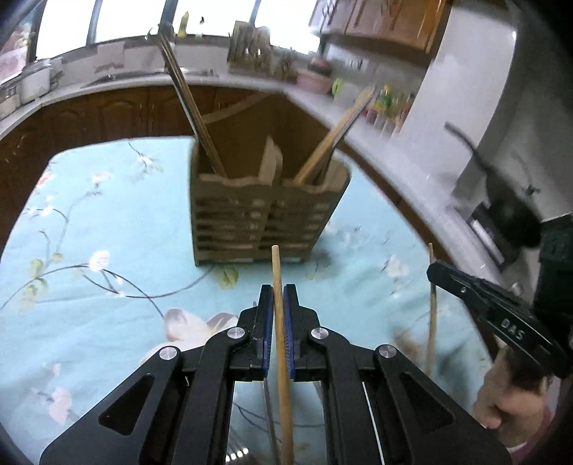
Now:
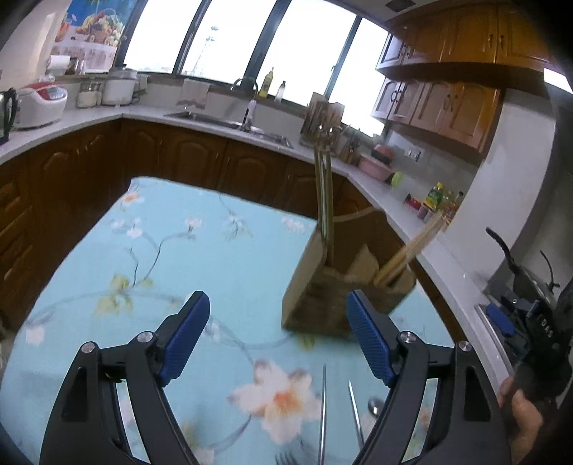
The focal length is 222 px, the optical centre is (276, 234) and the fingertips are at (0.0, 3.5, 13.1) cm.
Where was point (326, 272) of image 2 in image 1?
[206, 181]
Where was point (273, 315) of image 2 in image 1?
[185, 252]
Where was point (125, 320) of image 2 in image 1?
[43, 304]
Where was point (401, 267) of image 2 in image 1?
[326, 157]
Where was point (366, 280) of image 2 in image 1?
[269, 179]
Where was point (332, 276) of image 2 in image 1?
[216, 184]
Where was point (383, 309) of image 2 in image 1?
[313, 219]
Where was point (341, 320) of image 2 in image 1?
[262, 240]
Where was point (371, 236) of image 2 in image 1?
[271, 125]
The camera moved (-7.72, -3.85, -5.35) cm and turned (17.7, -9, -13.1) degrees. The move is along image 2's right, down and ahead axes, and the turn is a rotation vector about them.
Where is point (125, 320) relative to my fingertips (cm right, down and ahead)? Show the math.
In image 1: (43, 304)
Lens distortion: too large to triangulate
Estimated depth ≈ 20.4 cm
Right of the camera ≈ -17.9 cm
Down from the camera ≈ 10.2 cm
From the fingertips = (right, down, depth) - fingertips = (-17.9, 10.2, 20.4) - (0.0, 3.5, 13.1) = (-17.9, 6.7, 7.3) cm
Between the fingers? no
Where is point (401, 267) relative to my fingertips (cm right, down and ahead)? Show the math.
In image 1: (326, 157)
Lens distortion: too large to triangulate
Estimated depth ≈ 27.0 cm
Right of the camera ≈ 17.4 cm
Down from the camera ≈ 4.5 cm
From the fingertips = (right, down, depth) - fingertips = (17.4, 4.5, 27.0) - (0.0, 3.5, 13.1) = (17.4, 1.0, 13.9) cm
Between the fingers? no
